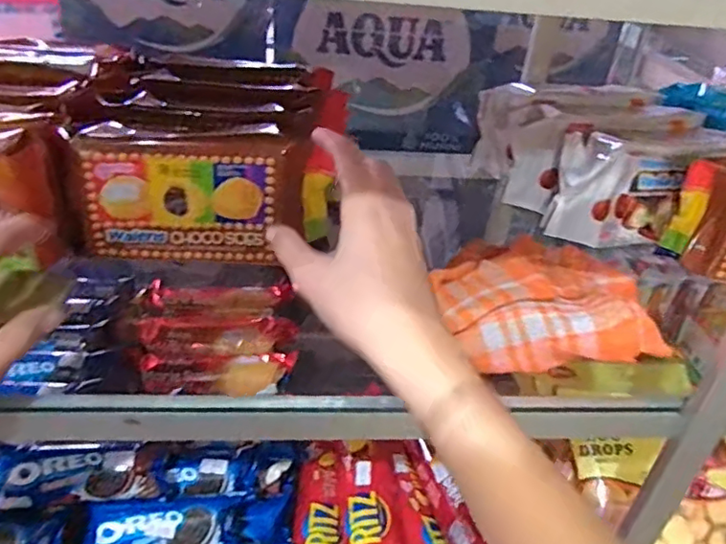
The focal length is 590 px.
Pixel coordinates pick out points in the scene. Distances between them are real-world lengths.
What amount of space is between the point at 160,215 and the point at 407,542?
331 mm

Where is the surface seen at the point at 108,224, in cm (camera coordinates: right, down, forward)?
(-17.7, -3.3, 41.0)

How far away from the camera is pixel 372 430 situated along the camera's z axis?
0.334 m

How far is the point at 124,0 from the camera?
1.072 meters

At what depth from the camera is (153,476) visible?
471mm

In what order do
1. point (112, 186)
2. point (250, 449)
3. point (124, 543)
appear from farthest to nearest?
point (250, 449)
point (124, 543)
point (112, 186)

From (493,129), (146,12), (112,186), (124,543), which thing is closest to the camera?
(112,186)

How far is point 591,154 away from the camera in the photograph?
484 mm

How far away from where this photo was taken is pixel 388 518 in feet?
1.585

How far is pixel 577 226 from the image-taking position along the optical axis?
1.624 ft

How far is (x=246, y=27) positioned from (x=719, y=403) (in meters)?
1.050

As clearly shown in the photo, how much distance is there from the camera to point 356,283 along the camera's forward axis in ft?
0.963

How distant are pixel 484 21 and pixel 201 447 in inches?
30.22

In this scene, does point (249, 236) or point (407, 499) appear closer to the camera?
point (249, 236)

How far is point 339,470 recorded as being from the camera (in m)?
0.539

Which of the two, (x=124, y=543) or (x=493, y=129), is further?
(x=493, y=129)

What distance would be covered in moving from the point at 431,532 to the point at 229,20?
972mm

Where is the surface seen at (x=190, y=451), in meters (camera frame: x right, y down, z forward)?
(-0.147, 0.153, 0.502)

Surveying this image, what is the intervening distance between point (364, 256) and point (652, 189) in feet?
1.052

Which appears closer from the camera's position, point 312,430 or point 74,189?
point 312,430

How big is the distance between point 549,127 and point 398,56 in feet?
1.729

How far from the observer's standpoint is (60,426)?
12.63 inches

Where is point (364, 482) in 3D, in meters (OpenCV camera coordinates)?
(0.001, 0.180, 0.506)
